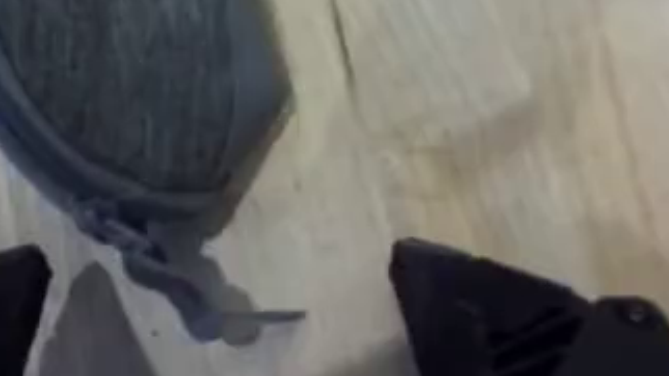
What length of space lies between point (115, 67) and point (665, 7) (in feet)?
0.47

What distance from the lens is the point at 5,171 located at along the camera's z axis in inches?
9.17

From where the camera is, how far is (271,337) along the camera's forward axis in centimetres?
21.5

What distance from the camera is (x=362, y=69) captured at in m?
0.22

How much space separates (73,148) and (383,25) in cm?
10.0

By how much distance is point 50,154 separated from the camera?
160 mm

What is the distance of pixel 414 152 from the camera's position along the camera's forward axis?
0.710 ft

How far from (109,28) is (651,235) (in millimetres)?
143

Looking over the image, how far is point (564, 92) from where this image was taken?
213 millimetres

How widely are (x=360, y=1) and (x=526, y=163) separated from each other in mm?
65

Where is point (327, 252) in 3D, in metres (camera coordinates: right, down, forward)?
(-0.003, 0.018, 0.216)

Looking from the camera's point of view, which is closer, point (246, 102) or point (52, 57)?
point (52, 57)

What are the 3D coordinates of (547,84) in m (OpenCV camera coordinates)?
(0.055, -0.027, 0.214)

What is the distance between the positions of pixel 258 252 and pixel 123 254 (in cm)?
4.7

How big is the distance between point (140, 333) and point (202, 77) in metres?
0.08

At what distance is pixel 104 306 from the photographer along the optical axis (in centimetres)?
22.3

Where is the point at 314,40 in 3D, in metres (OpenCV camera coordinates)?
(-0.006, -0.043, 0.224)

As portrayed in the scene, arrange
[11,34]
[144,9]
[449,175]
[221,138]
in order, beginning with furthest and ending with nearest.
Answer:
[449,175]
[221,138]
[144,9]
[11,34]

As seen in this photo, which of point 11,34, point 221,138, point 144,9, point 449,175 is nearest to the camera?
point 11,34

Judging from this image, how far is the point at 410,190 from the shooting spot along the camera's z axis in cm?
21.5

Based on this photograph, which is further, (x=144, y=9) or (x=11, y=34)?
(x=144, y=9)

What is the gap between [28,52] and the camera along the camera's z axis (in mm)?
150

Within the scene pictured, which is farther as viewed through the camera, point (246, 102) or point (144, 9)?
point (246, 102)
